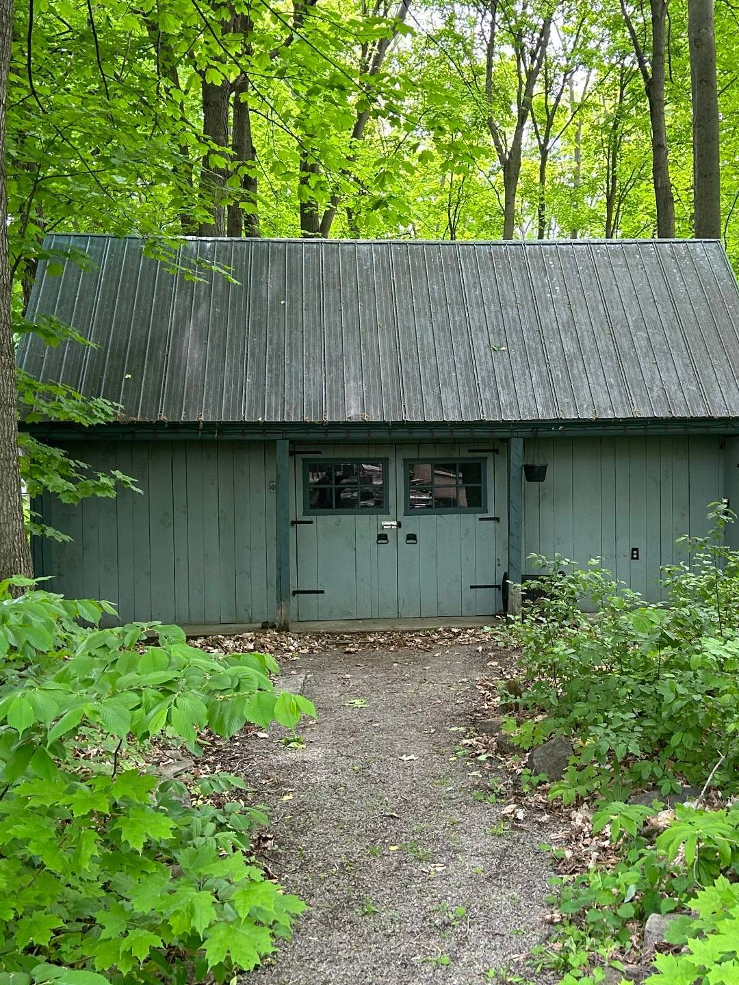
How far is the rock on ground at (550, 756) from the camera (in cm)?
504.7
